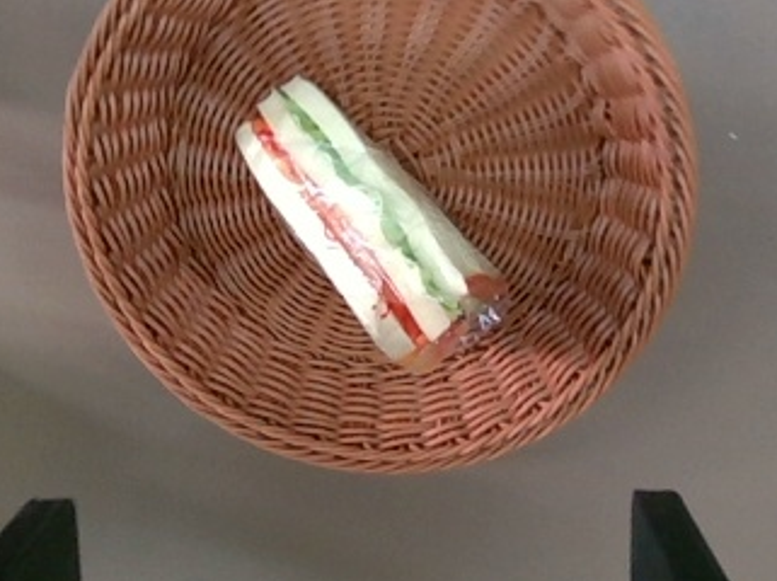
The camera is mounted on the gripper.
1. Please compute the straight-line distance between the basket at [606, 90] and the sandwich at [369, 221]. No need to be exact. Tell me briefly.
Roughly 134 mm in a straight line.
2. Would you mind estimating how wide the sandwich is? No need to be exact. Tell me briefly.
54 mm
